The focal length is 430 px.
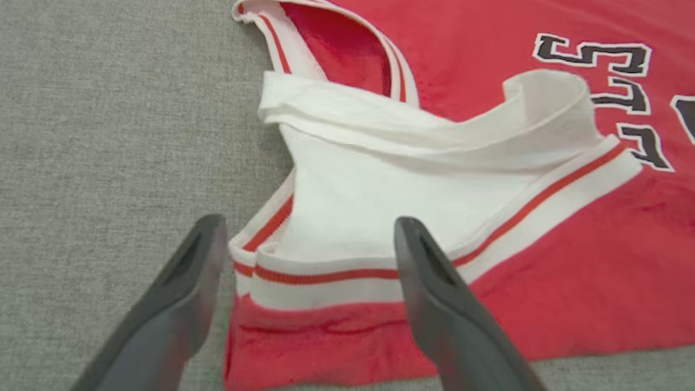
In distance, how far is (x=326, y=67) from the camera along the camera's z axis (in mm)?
191

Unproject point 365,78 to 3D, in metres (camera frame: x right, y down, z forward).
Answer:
(0.008, -0.052, 0.192)

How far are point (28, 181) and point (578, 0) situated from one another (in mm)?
301

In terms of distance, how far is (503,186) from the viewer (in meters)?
0.169

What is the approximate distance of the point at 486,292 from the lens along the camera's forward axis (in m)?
0.154

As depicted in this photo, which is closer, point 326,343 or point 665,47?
point 326,343

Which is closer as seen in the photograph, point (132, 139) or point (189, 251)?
point (189, 251)

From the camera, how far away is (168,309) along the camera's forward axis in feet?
0.238

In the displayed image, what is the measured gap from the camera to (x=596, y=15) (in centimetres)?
26.4

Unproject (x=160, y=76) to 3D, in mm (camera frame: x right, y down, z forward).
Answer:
(-80, -52, 174)

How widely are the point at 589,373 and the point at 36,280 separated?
0.639 ft

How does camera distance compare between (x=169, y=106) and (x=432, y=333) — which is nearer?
(x=432, y=333)

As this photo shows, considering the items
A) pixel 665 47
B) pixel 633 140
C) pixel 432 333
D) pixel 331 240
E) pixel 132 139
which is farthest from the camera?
pixel 665 47

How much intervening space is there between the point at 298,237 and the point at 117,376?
0.067 meters

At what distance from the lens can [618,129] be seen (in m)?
0.215

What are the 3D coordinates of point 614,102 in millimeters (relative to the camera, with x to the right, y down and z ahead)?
(132, -46, 224)

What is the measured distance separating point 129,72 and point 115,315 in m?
0.104

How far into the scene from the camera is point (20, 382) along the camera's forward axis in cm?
11.1

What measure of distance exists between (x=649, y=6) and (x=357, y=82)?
0.750 ft

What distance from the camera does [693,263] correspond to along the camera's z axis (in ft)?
0.602

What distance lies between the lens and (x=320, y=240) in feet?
0.408

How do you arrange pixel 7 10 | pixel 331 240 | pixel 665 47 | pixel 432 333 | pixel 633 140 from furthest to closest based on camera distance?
pixel 665 47 → pixel 633 140 → pixel 7 10 → pixel 331 240 → pixel 432 333

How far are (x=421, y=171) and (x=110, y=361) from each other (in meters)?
0.124
